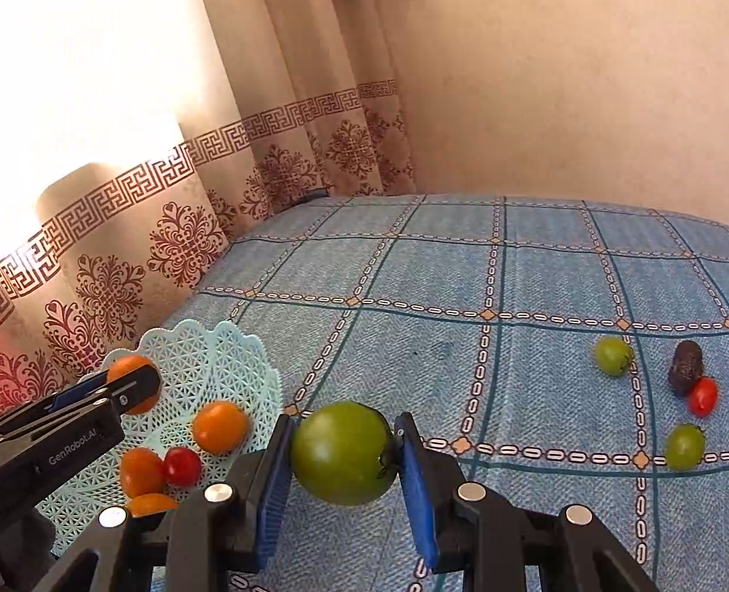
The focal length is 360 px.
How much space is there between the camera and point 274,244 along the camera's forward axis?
1.617ft

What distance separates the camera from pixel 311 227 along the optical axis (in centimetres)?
52.2

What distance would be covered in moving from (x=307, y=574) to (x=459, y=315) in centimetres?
23.7

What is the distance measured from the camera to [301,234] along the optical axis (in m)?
0.506

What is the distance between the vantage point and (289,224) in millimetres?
543

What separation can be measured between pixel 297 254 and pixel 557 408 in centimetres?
34.4

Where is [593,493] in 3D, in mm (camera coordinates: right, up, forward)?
(139, -112, 160)

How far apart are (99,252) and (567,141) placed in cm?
116.2

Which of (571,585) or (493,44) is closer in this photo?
(571,585)

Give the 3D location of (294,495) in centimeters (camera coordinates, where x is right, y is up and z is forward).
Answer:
(-4.3, -12.4, 19.8)

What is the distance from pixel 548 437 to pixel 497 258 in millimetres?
212

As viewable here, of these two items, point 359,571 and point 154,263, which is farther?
point 154,263

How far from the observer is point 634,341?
0.240 metres

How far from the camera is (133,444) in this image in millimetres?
243

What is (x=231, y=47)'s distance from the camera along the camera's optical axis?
0.481 meters

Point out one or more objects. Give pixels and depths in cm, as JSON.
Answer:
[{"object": "green tomato", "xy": [343, 453], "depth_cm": 9.3}, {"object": "bed", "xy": [525, 273], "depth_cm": 33.4}]

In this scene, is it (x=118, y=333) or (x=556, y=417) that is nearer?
(x=556, y=417)

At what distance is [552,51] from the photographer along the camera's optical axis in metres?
0.758
